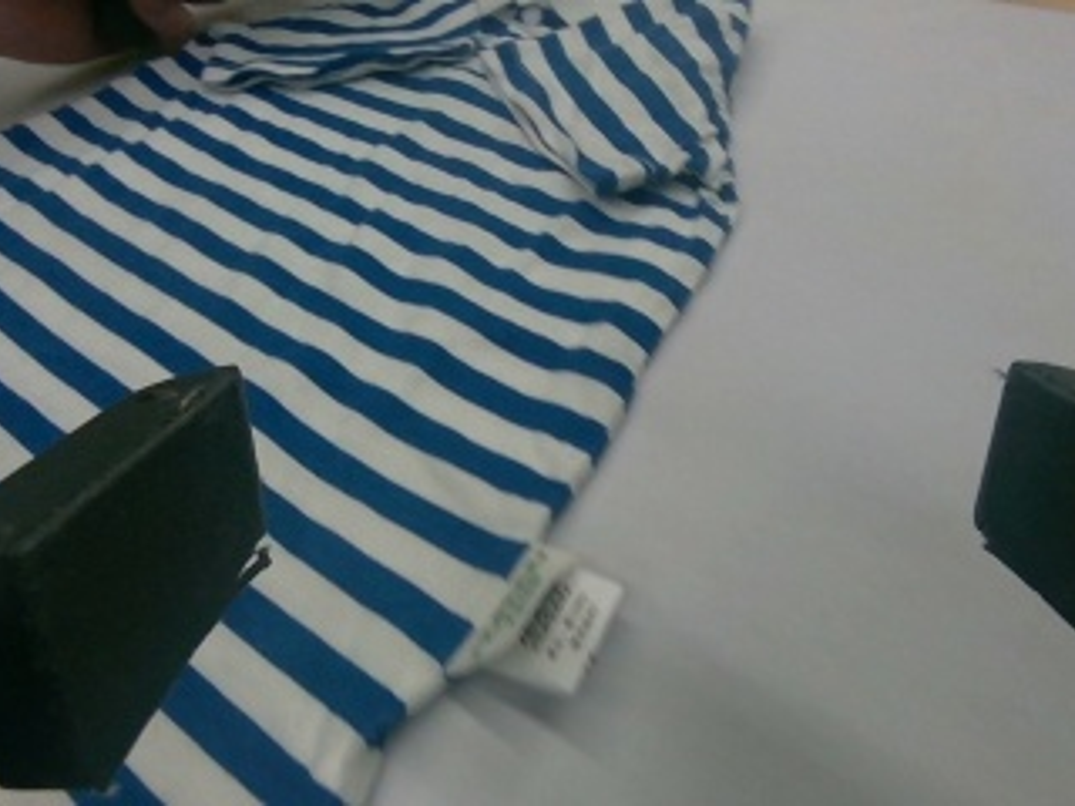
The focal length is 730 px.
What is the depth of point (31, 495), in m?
0.06
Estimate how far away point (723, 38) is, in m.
0.28
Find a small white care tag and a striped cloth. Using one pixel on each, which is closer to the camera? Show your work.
Small white care tag: pixel (549, 656), depth ≈ 13.6 cm
Striped cloth: pixel (388, 203), depth ≈ 24.6 cm
Compare the depths: 13.6 < 24.6
Answer: small white care tag
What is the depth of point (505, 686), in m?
0.14
